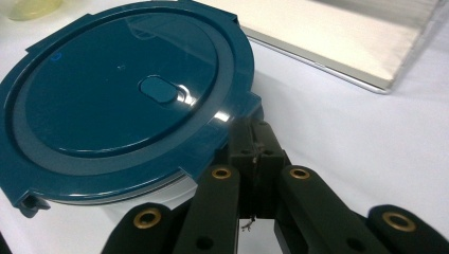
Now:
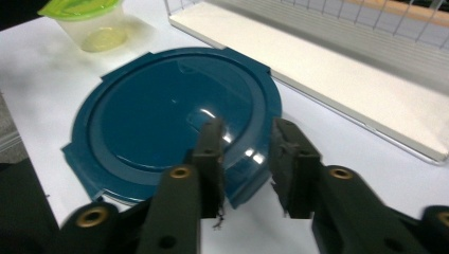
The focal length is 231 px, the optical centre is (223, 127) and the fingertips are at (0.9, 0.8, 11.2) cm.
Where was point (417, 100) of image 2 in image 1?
[364, 30]
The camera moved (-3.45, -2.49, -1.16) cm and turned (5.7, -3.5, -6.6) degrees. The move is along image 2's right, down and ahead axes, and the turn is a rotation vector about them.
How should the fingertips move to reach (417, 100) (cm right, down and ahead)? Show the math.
In image 1: (364, 30)
Lens distortion: small
Without the rotation = (364, 30) rotated by (-5.7, 3.5, 6.6) degrees = (388, 70)
Disparity in y = 70 - 100 = -30 px
Pixels from centre = 70 - 127 = -57 px
Depth = (focal length * move down - pixels from centre * move ahead) / disparity = (231 * (-2.49) - (-57) * (-1.16)) / (-30) = (-575.19 - 66.12) / (-30) = -641.31 / (-30) = 21.4 cm
Right of the camera ≈ 18.2 cm
Down from the camera ≈ -2.6 cm
Offset = (right, down, depth) - fingertips = (18.2, -2.6, 21.4) - (0.9, 0.8, 11.2) = (17.3, -3.4, 10.2) cm
If I closed now, would that point be between the fingertips? no
